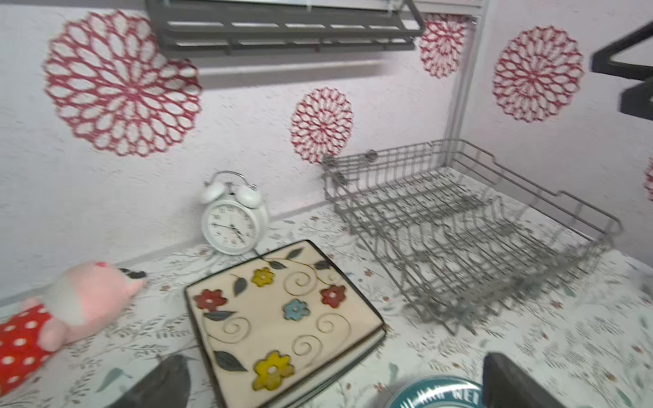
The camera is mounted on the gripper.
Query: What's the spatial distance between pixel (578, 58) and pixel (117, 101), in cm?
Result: 91.8 centimetres.
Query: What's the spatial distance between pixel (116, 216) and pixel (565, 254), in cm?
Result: 85.0 centimetres.
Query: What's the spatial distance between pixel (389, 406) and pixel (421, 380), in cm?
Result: 5.1 centimetres.
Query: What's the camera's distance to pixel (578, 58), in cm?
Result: 65.1 centimetres.
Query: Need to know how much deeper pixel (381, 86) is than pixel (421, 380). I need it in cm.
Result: 38.6 centimetres.
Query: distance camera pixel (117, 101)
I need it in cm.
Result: 50.0 centimetres.
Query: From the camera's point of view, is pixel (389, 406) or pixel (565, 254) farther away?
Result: Pixel (565, 254).
